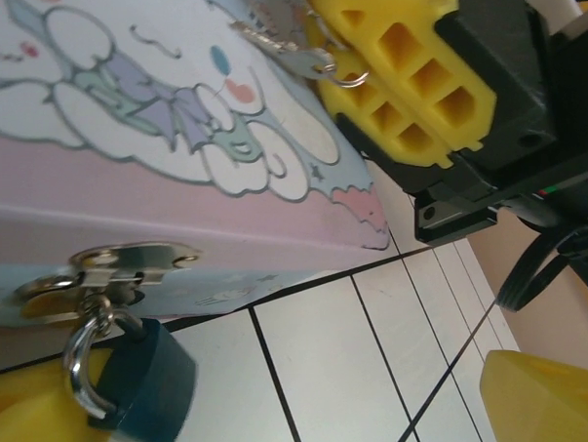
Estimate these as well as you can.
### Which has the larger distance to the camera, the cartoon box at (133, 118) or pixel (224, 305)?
Pixel (224, 305).

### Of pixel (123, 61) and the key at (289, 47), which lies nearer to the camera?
Pixel (123, 61).

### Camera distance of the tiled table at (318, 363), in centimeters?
Around 19.0 centimeters.

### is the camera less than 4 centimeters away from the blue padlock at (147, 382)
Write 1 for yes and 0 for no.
0

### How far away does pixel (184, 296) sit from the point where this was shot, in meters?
Around 0.104 meters.

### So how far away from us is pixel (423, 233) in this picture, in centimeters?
Around 16.9 centimeters.

